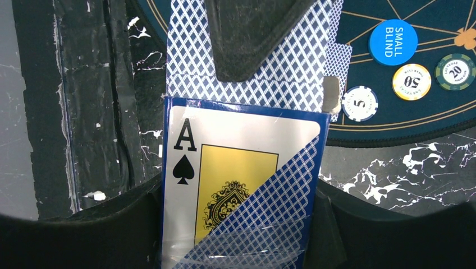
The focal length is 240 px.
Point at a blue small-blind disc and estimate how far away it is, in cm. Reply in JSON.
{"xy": [394, 38], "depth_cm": 26.4}
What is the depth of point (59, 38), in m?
0.308
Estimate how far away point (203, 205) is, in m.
0.100
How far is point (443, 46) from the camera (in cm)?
26.4
